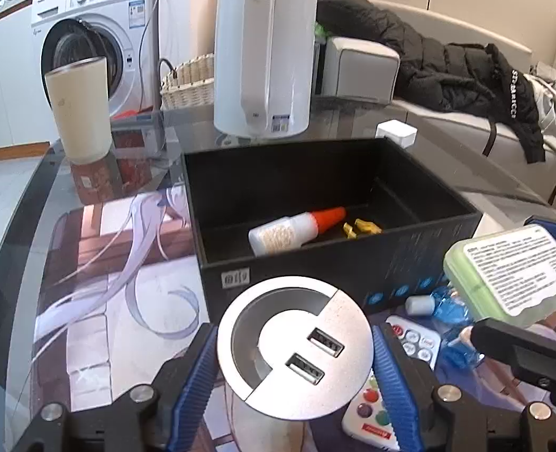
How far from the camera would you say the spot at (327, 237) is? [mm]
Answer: 260 mm
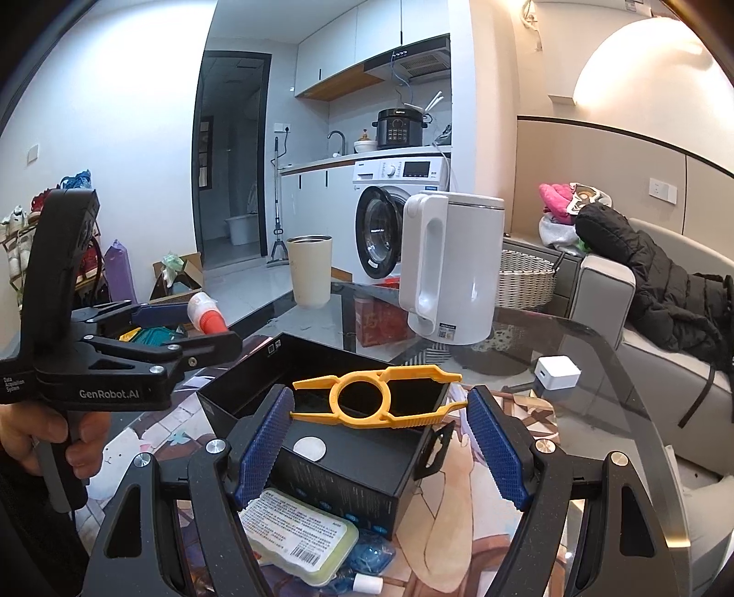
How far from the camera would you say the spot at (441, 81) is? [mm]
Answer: 1390 mm
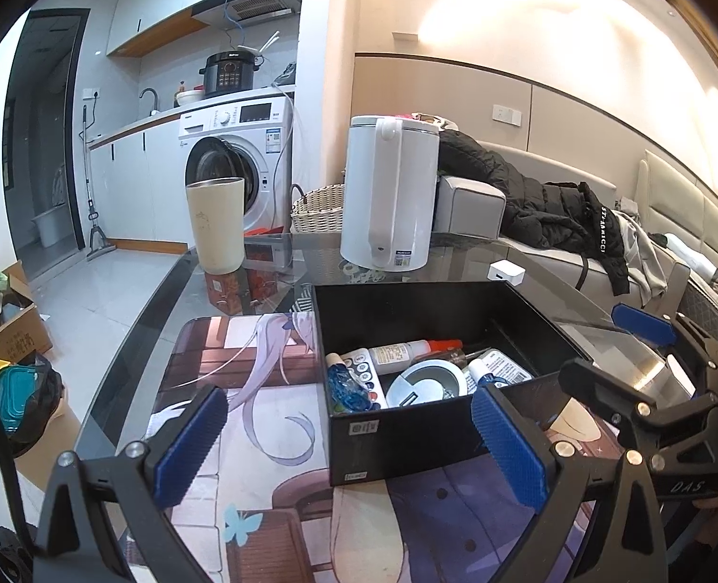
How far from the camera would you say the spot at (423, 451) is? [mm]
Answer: 138 mm
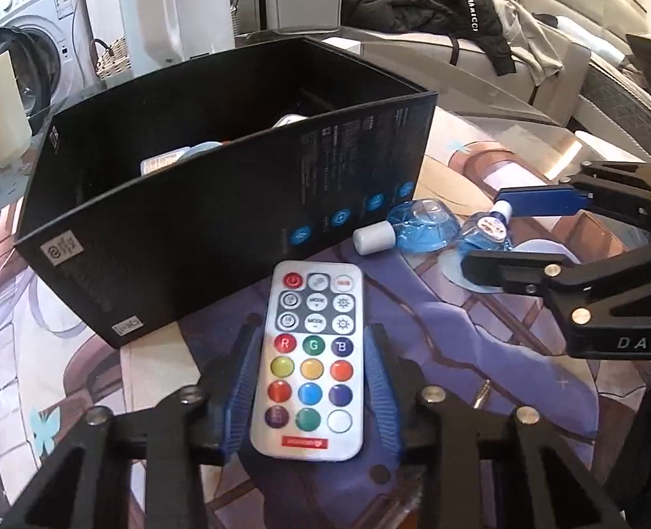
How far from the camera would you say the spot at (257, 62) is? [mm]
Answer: 177 mm
